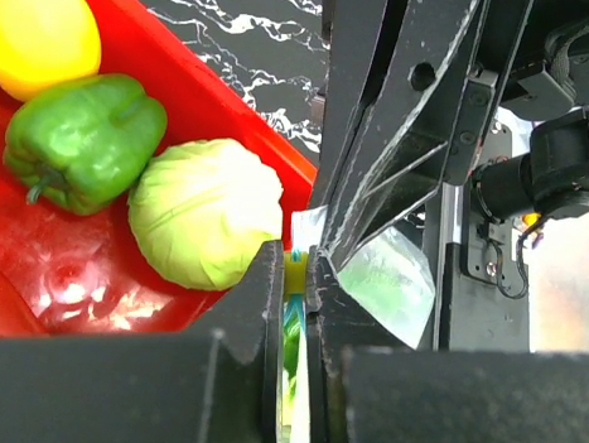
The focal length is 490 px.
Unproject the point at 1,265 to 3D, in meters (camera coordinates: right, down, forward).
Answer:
(-0.180, 0.027, 0.306)

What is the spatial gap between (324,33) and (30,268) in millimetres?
243

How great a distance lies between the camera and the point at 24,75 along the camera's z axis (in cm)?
28.8

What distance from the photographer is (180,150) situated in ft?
1.019

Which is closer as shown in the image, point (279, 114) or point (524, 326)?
point (279, 114)

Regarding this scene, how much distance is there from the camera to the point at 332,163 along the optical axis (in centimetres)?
17.0

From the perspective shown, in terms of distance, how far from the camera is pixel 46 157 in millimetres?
267

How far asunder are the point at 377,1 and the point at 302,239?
8.2 cm

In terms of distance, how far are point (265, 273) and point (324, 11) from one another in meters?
0.108

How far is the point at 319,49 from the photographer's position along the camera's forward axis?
0.476 metres

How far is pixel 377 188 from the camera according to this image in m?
0.180

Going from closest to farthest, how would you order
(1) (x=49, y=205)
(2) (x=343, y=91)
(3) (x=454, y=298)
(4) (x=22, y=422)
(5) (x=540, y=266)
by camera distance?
(4) (x=22, y=422), (2) (x=343, y=91), (1) (x=49, y=205), (3) (x=454, y=298), (5) (x=540, y=266)

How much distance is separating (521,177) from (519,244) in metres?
0.100

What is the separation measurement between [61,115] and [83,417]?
0.272m

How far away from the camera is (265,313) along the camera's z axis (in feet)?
0.301

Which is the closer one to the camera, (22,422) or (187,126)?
(22,422)

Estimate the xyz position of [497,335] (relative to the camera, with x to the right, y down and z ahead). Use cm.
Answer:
(21.3, 11.9, 51.6)

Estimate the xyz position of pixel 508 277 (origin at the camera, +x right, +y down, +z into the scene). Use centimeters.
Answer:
(23.3, 6.0, 53.3)

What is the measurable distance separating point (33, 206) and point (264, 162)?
15.4 cm

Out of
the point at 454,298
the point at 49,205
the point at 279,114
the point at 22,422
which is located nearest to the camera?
the point at 22,422

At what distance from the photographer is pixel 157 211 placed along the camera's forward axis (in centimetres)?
29.2

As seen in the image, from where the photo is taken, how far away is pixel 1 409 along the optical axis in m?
0.035

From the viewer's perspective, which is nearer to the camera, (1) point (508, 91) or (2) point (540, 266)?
(1) point (508, 91)
